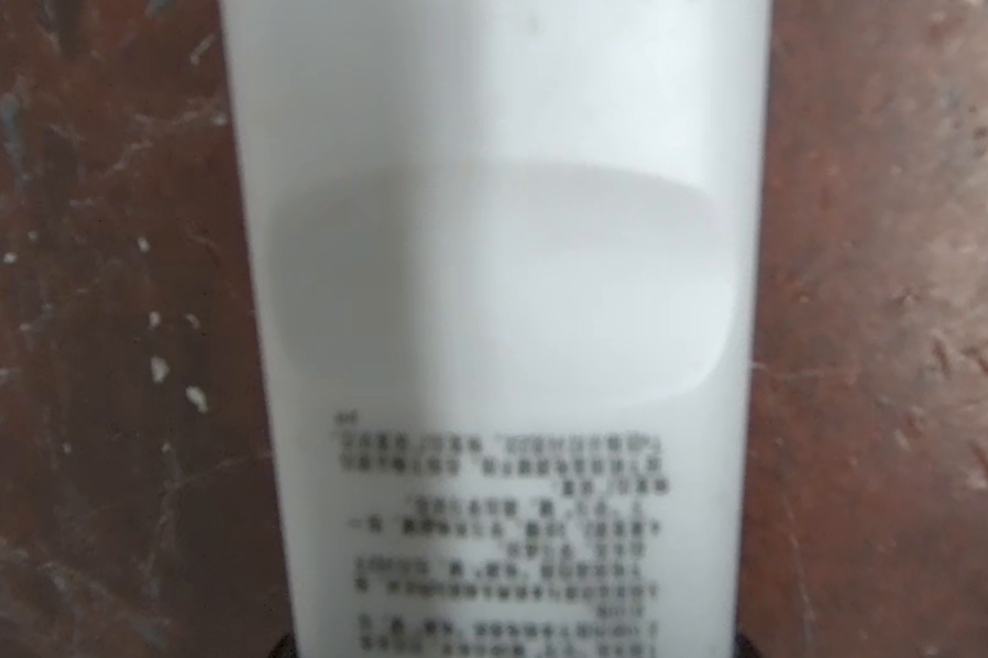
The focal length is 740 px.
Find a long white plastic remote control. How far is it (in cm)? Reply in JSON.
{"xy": [502, 21], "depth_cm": 6.1}
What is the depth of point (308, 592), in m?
0.08
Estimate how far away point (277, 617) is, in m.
0.10
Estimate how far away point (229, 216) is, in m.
0.09
